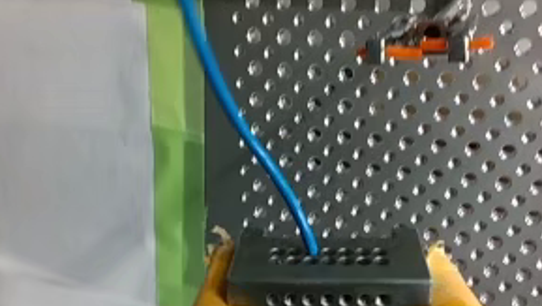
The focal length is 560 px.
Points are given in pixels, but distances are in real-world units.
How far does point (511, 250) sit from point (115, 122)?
0.948 feet

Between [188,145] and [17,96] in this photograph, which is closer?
[188,145]

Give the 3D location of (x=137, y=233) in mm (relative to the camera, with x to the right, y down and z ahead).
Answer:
(-104, 63, 449)

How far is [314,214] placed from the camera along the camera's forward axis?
1.274 feet

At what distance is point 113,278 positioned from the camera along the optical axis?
1.559ft

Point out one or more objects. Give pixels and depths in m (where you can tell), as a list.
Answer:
- grey perforated connector block [329, 269]: 0.114 m
- thin blue cable [229, 100]

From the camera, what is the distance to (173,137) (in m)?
0.407

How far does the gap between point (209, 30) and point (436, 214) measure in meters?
0.188

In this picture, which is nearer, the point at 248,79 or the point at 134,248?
the point at 248,79

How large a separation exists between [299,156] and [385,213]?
6.9 centimetres

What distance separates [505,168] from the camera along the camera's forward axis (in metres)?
0.331

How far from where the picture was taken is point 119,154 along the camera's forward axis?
43.3 cm

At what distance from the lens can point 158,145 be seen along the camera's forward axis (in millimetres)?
414

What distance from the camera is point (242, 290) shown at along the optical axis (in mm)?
113

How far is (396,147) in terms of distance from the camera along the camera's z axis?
352 mm

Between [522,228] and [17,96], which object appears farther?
[17,96]

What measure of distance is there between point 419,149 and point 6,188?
1.154 feet

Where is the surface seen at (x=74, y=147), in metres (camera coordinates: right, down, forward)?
(-0.150, -0.004, 0.450)
